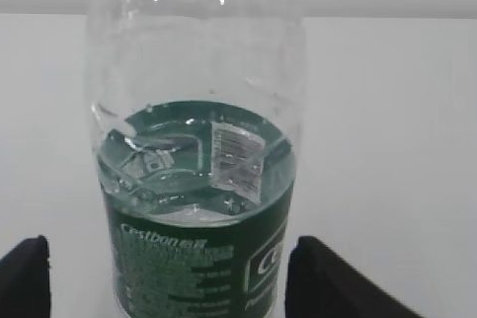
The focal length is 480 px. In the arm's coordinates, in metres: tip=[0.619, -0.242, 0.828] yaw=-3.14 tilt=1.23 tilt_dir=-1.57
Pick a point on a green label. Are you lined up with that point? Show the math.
Green label: at (198, 284)
Spot straight below the gripper: (166, 317)
Offset right in the picture ≈ 0.009 m
Offset up in the picture ≈ 0.003 m
Picture right, in the arm's axes = (cos(yaw), sin(yaw)) = (cos(-3.14), sin(-3.14)) = (-1.000, -0.002)
Picture up, in the arm's axes = (-sin(yaw), cos(yaw)) = (0.002, -1.000)
Move = offset right * picture right + offset up * picture up = 0.009 * (-1.000, -0.002) + 0.003 * (0.002, -1.000) = (-0.009, -0.003) m
Target = tip + move = (0.619, -0.242) + (-0.009, -0.003) = (0.610, -0.245) m
Distance to move = sqrt((-0.009)^2 + (-0.003)^2) = 0.009 m
Lined up (within 0.02 m)? 0.009 < 0.02, so yes
